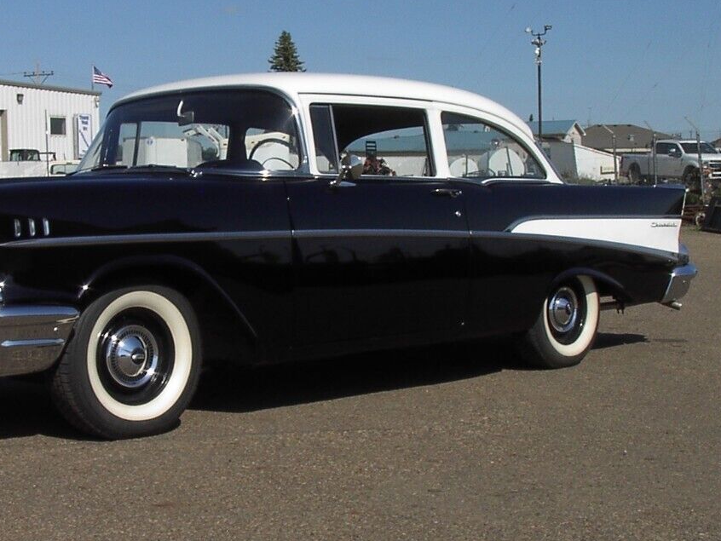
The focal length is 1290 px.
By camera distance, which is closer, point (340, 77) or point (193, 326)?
point (193, 326)

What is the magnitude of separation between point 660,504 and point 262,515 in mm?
1417

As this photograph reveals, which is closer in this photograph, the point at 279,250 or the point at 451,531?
the point at 451,531

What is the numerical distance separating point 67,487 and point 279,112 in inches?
95.2

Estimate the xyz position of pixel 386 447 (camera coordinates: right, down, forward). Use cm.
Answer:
(11, 74, 547)

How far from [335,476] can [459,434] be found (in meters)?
0.97

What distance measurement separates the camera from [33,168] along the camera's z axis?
10830 mm

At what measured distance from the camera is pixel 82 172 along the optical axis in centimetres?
663

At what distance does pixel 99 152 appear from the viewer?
22.0ft

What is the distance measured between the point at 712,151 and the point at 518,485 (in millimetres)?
39800

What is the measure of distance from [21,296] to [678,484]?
103 inches

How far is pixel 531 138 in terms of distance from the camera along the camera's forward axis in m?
7.77

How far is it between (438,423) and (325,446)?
2.42 ft

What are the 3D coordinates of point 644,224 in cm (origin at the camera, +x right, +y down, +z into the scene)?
(171, -28, 798)

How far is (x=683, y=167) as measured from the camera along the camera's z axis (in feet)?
124

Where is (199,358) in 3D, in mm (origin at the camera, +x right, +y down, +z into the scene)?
(-695, 380, 5582)

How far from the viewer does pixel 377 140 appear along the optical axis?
687 centimetres

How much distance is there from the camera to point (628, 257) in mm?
7862

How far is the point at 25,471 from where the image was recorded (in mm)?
4877

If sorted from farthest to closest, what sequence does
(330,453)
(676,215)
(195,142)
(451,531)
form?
1. (676,215)
2. (195,142)
3. (330,453)
4. (451,531)

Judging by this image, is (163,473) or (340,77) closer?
(163,473)

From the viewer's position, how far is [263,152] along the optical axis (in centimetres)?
625

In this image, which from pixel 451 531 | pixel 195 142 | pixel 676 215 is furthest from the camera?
pixel 676 215
